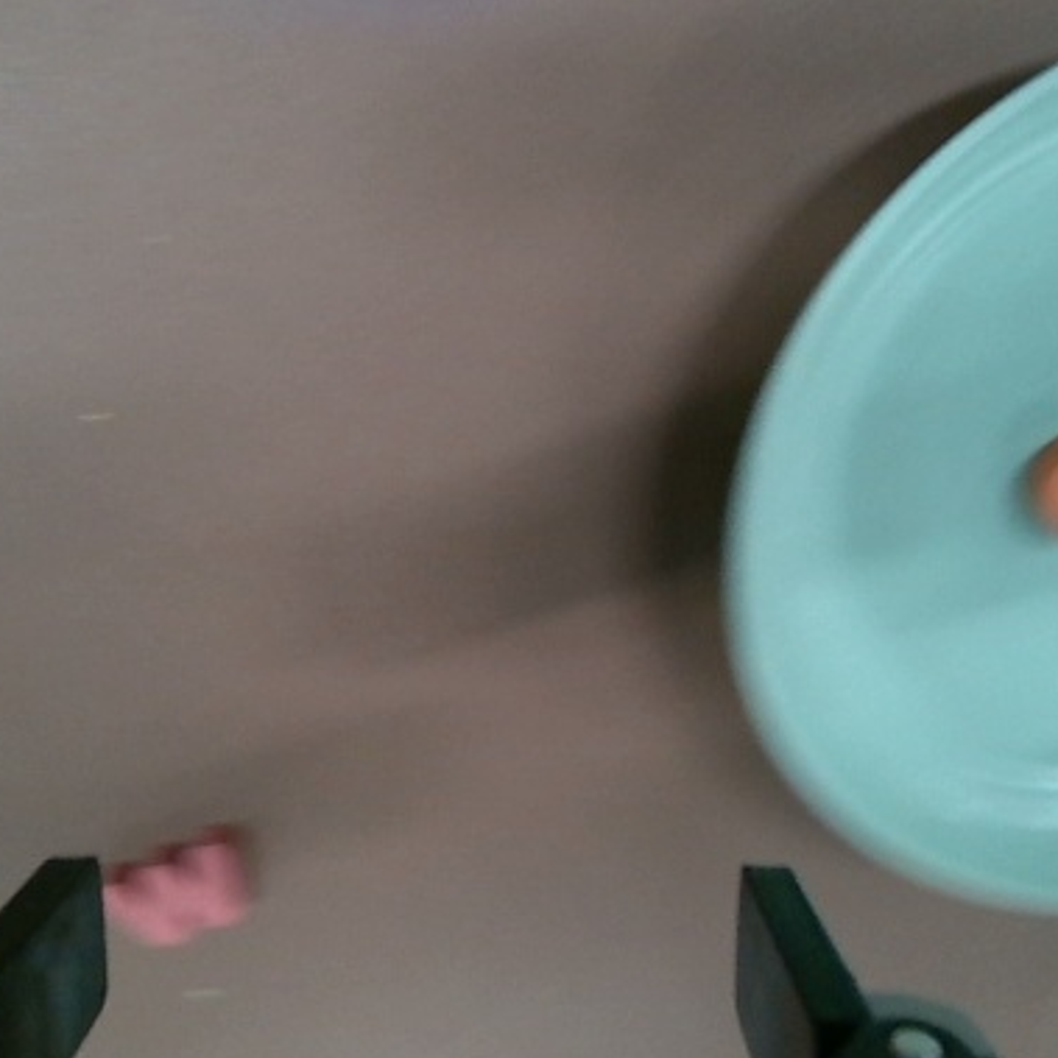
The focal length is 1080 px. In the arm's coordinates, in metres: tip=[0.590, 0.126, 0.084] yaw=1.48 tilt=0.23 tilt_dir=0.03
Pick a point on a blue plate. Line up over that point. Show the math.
Blue plate: at (1048, 721)
Going straight down, the gripper lands at: (437, 627)
Gap right in the image ≈ 0.144 m
Gap up in the image ≈ -0.027 m
Image right, in the arm's axes = (cos(yaw), sin(yaw)) = (cos(1.48), sin(1.48)) = (0.091, 0.996)
Image up, in the arm's axes = (-sin(yaw), cos(yaw)) = (-0.996, 0.091)
Move = gap right · image right + gap up · image up = 0.144 · (0.091, 0.996) + (-0.027) · (-0.996, 0.091) = (0.040, 0.141) m
Target = tip + move = (0.590, 0.126) + (0.040, 0.141) = (0.630, 0.267) m
Length of the move = √(0.040² + 0.141²) = 0.147 m
Lined up before moving (within 0.02 m)? 0.147 ≥ 0.02, so no
